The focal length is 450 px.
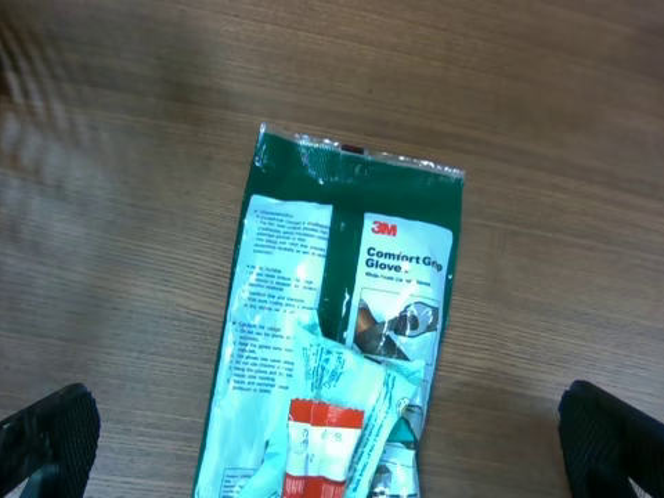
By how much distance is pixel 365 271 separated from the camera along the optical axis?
0.270m

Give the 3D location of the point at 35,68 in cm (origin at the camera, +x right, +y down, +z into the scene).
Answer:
(-18.7, -11.4, 28.0)

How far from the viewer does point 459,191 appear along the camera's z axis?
0.304m

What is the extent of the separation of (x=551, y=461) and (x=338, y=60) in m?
0.299

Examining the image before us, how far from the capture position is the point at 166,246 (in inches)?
10.71

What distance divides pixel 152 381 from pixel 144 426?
0.083 feet

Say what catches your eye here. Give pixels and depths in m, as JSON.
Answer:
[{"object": "green glove packet", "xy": [352, 289], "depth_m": 0.267}, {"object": "red sachet", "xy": [324, 443], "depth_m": 0.198}]

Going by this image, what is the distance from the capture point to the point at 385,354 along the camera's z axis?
0.261 meters

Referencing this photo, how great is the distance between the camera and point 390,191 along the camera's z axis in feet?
0.948

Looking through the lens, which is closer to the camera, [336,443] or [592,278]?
[336,443]

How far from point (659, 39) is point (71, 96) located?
43.4 centimetres

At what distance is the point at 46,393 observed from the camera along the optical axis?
0.249 m

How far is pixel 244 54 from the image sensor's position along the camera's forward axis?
30.2cm

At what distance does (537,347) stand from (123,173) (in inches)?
11.29

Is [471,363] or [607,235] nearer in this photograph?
[471,363]

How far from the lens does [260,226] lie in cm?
27.0

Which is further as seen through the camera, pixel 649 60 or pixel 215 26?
pixel 649 60

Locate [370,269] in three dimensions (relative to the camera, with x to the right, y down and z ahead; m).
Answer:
(0.023, 0.012, 0.271)
